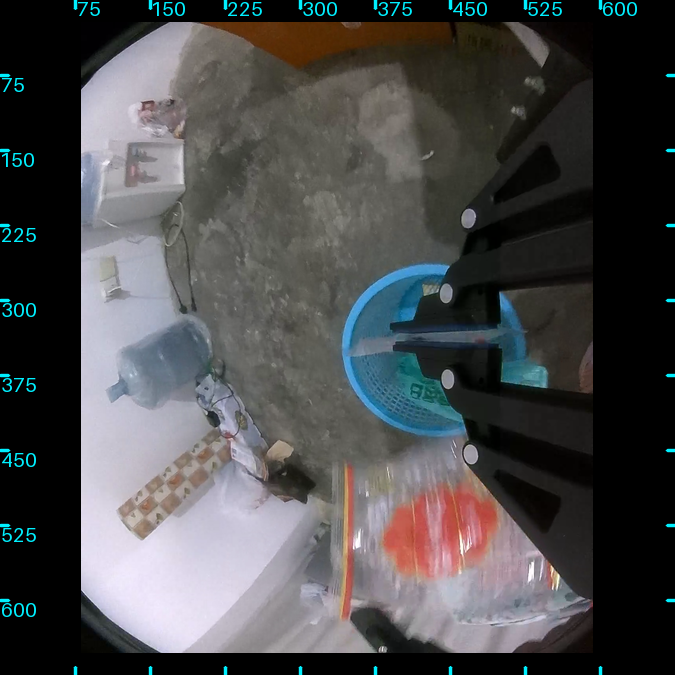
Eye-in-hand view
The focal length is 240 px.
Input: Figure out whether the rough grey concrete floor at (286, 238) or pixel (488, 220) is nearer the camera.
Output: pixel (488, 220)
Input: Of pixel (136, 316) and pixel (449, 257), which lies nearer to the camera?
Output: pixel (449, 257)
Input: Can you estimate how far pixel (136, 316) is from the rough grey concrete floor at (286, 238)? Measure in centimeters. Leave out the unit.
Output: 76.9
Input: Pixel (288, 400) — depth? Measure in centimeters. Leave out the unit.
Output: 78.9
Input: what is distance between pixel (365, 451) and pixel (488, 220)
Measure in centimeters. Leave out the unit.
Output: 77.6
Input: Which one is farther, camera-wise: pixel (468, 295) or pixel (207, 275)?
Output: pixel (207, 275)
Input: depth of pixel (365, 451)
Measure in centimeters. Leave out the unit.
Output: 72.7
